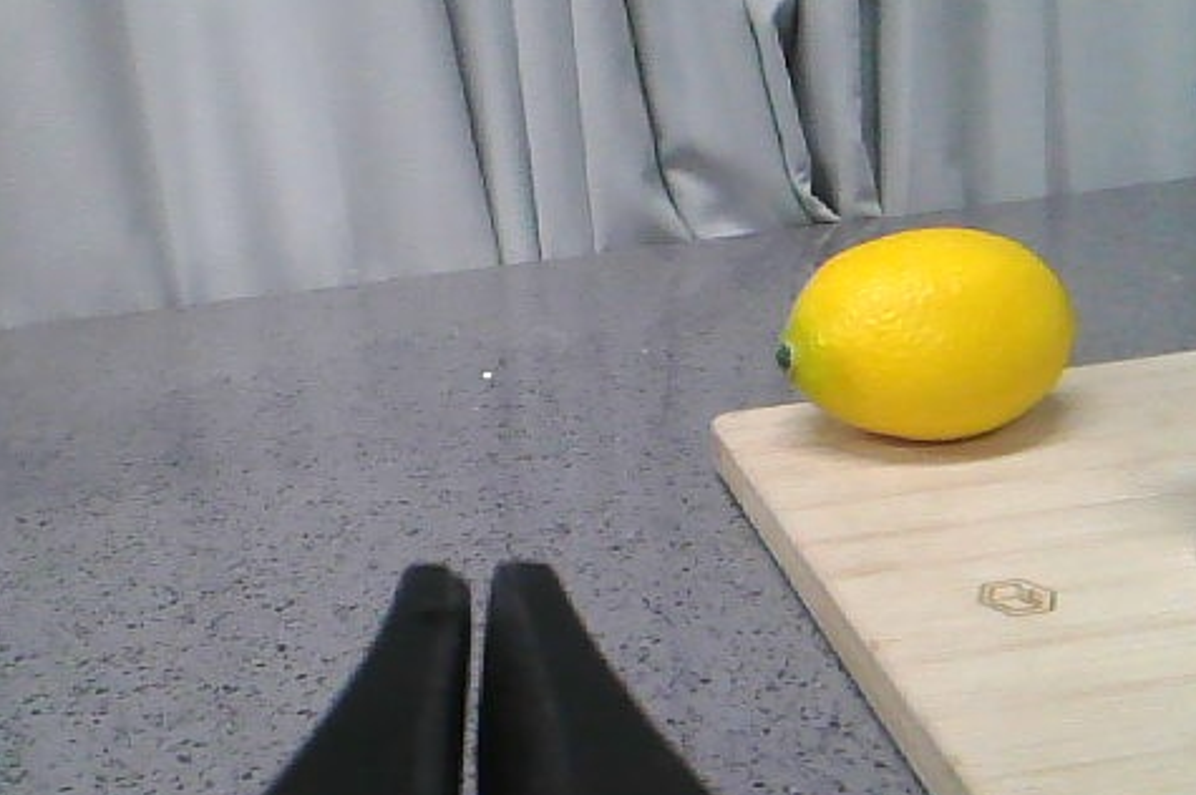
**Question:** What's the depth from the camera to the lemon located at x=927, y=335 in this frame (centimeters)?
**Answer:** 35.2

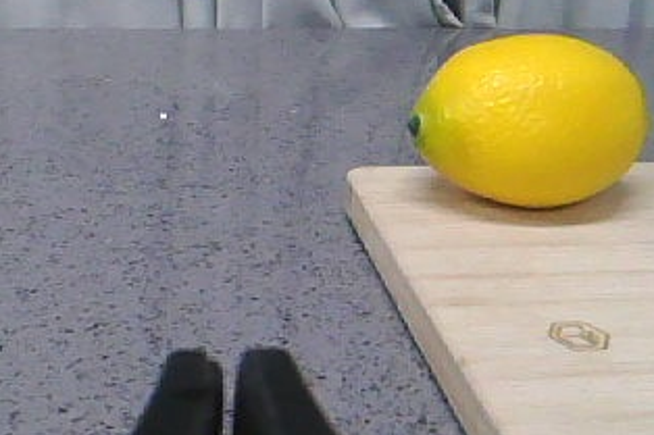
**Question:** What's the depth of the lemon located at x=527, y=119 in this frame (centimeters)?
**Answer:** 35.4

